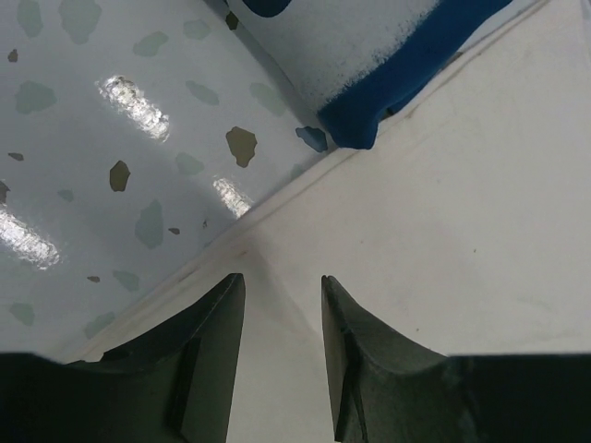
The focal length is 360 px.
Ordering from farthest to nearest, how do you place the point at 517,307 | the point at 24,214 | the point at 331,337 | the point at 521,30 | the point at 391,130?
1. the point at 517,307
2. the point at 521,30
3. the point at 391,130
4. the point at 24,214
5. the point at 331,337

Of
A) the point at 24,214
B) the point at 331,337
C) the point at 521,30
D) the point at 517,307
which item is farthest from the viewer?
the point at 517,307

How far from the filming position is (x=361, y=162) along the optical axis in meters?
0.203

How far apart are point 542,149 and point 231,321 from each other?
9.75 inches

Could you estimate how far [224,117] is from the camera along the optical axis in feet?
0.573

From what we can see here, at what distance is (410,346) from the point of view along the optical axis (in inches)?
3.11

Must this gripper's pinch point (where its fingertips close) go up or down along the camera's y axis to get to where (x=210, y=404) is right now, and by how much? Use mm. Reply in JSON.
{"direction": "down", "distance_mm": 21}

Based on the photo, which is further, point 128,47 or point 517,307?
point 517,307

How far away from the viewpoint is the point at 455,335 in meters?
0.246

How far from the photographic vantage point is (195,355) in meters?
0.076

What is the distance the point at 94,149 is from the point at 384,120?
14.8 cm

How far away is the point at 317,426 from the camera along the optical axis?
218 mm

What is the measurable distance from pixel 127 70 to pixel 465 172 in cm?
19.8

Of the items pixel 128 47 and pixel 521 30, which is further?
pixel 521 30

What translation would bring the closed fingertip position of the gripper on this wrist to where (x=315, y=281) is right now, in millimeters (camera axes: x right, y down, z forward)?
(16, 7, 55)

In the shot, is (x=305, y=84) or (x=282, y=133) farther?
(x=282, y=133)

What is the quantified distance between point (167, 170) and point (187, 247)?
0.039m

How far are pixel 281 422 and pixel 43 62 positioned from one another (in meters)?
0.215

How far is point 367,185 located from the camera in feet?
0.675

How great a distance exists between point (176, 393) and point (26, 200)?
0.134 metres

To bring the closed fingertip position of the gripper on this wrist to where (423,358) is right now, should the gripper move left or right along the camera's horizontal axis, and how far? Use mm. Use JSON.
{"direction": "right", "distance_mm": 32}

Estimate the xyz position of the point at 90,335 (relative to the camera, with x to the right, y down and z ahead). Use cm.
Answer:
(-9.9, 5.2, 16.8)

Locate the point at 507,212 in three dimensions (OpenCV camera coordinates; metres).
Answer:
(0.142, -0.008, 0.246)

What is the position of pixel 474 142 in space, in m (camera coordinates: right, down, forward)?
(0.110, -0.052, 0.228)

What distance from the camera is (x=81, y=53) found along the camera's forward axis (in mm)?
151

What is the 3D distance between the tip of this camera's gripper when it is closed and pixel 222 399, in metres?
0.053

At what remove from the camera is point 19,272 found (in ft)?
0.507
